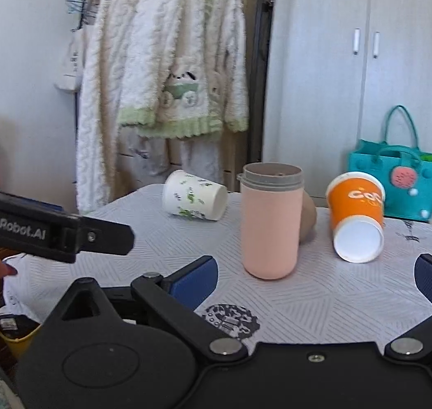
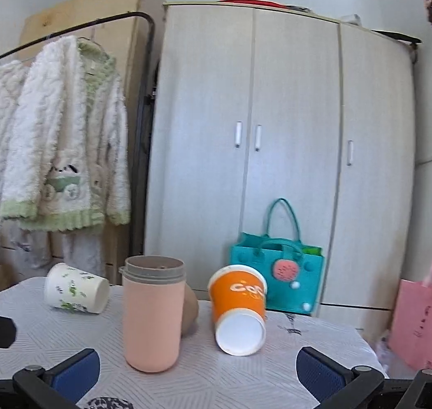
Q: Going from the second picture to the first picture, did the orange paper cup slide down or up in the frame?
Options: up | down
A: up
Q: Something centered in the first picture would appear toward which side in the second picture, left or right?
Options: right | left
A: left
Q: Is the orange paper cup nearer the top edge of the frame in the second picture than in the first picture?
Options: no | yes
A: no
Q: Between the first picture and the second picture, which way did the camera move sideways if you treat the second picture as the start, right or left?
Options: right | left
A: left
